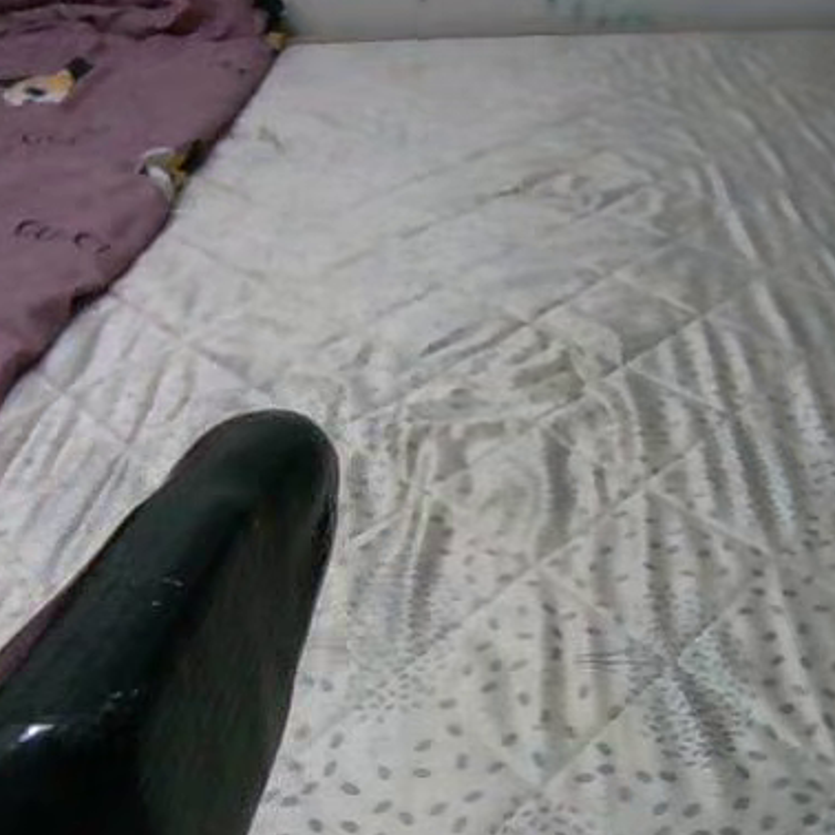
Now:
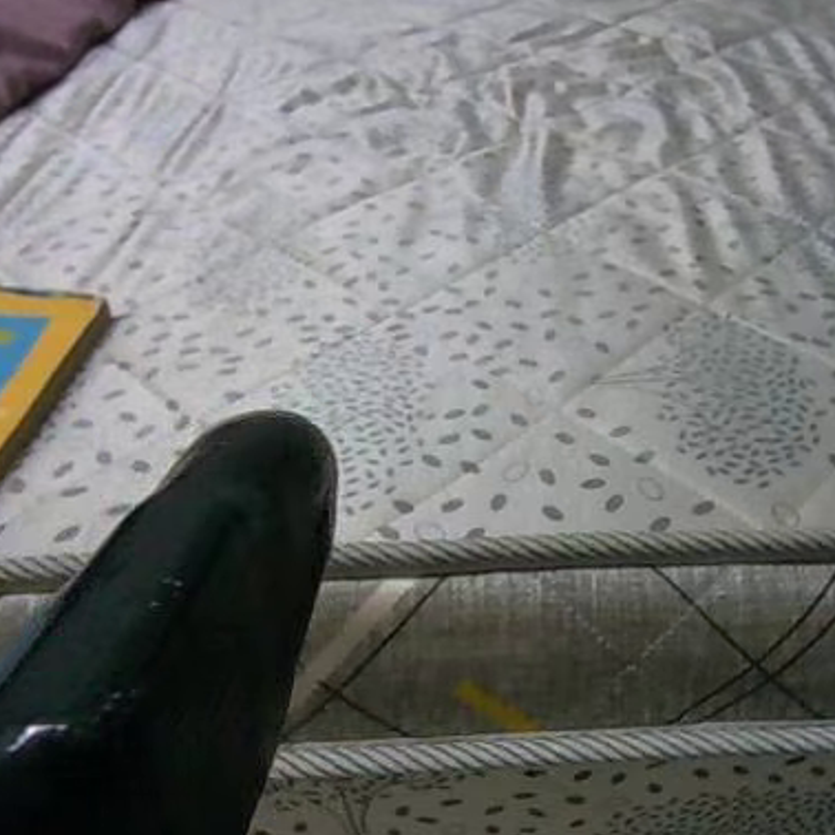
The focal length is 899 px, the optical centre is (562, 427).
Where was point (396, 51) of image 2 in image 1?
[309, 374]
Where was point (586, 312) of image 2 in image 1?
[419, 804]
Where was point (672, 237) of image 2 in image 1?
[525, 679]
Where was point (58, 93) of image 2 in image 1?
out of view
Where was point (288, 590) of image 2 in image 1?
on the gripper
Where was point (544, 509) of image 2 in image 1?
out of view
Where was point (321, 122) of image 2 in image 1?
hidden
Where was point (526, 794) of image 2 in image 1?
out of view
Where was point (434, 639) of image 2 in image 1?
out of view
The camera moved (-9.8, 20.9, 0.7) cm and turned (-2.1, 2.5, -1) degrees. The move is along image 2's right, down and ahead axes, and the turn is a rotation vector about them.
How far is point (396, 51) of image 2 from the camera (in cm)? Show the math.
In image 1: (309, 374)
Lens distortion: small
Corrected for the turn = (309, 374) rotated by (2.1, -2.5, 1) degrees = (267, 335)
Disparity in y = 335 − 51 = 284 px
Pixels from centre = 335 − 427 = -92 px
Depth = (focal length × move down − pixels from centre × move ahead) ÷ disparity = (899 × 20.9 − (-92) × 0.7) ÷ 284 = (18789.1 − (-64.4)) ÷ 284 = 18853.5 ÷ 284 = 66.4 cm
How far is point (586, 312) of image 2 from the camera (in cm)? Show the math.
In image 1: (419, 804)
Lens distortion: small
Corrected for the turn = (419, 804) rotated by (2.1, -2.5, 1) degrees = (375, 766)
Disparity in y = 766 − 312 = 454 px
Pixels from centre = 766 − 427 = 339 px
Depth = (focal length × move down − pixels from centre × move ahead) ÷ disparity = (899 × 20.9 − 339 × 0.7) ÷ 454 = (18789.1 − 237.3) ÷ 454 = 18551.8 ÷ 454 = 40.9 cm
